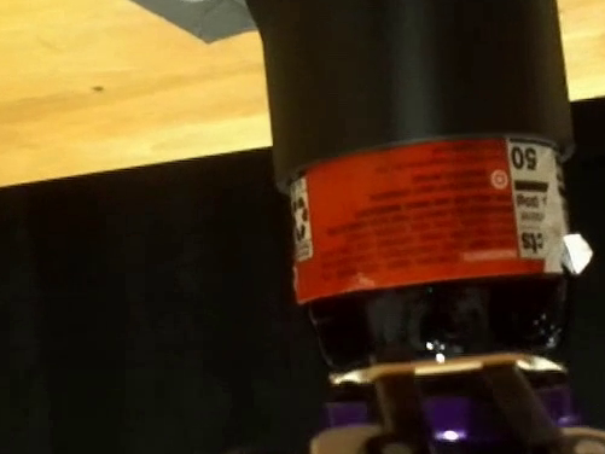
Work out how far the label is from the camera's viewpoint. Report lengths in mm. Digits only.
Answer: 211
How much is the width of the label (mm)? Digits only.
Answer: 33
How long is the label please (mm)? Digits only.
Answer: 68
